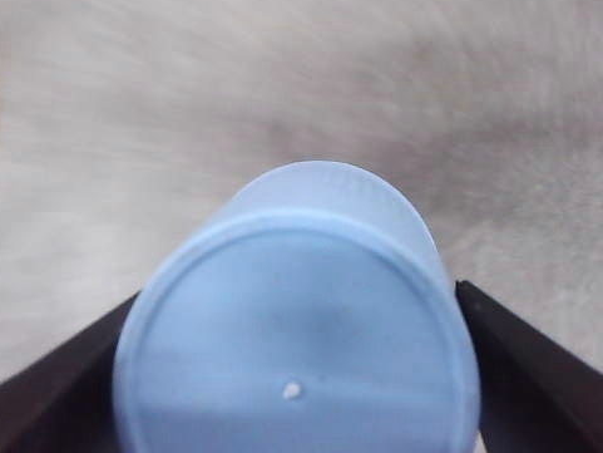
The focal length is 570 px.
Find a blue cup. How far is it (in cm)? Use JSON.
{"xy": [296, 341], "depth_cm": 8.6}
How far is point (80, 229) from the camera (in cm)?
26.3
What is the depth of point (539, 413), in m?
0.085
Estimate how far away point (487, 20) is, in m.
0.238
